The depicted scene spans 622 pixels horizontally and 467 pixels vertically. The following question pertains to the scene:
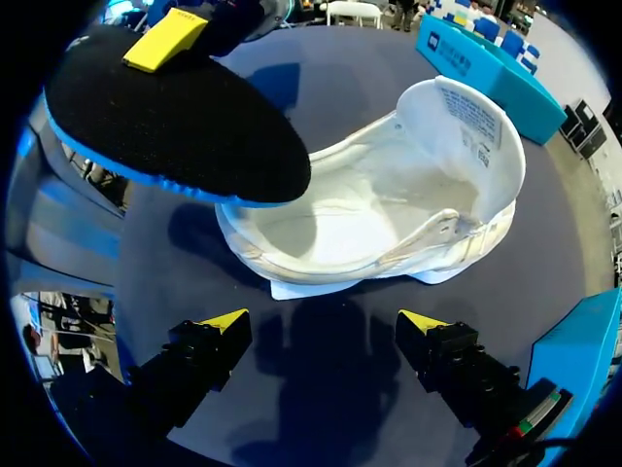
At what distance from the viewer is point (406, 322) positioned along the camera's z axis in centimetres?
10.7

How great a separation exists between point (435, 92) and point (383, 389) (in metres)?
0.23

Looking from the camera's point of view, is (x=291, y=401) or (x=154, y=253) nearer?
(x=291, y=401)

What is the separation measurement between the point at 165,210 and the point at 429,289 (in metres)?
0.34

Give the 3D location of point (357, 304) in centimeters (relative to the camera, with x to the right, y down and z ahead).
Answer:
(3.0, 6.0, 18.2)

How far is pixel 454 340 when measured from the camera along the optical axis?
6.5 cm

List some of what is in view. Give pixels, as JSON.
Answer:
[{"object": "insole", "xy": [175, 117]}, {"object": "shoe", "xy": [389, 205]}]

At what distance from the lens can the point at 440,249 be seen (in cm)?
11.6

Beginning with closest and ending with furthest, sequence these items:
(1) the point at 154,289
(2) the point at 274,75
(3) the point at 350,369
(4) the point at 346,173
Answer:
(4) the point at 346,173
(3) the point at 350,369
(1) the point at 154,289
(2) the point at 274,75

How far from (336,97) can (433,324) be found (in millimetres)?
325

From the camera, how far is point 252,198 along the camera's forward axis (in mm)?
66

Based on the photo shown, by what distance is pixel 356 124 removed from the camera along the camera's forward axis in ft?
0.81

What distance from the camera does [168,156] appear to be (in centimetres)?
4.2

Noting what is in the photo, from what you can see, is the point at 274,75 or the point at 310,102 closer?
the point at 310,102

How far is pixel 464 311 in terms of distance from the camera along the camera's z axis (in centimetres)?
17.3

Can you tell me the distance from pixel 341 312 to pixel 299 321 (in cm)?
4.0

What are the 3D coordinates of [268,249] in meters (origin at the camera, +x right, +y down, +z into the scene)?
(-0.028, 0.005, 0.099)

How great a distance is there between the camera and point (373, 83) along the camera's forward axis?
0.929 ft
